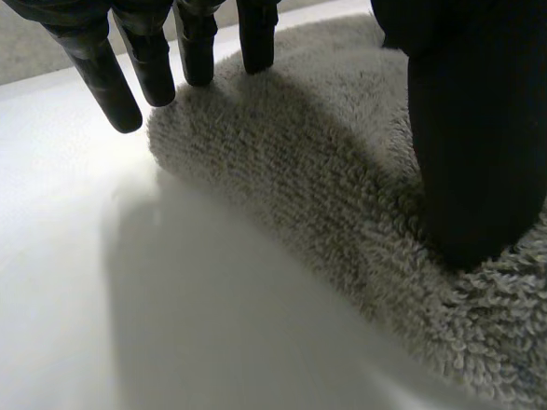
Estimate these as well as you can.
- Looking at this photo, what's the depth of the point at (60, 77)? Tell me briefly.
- From the lens, the point at (60, 77) is about 56 cm away.
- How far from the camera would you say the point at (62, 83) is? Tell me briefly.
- The distance between the lens and the point at (62, 83) is 54 cm.
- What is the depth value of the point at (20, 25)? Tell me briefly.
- The camera is separated from the point at (20, 25) by 56 cm.
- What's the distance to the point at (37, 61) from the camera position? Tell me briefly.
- The point at (37, 61) appears at a camera distance of 59 cm.
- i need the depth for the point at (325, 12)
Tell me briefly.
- The range from the camera to the point at (325, 12) is 66 cm.
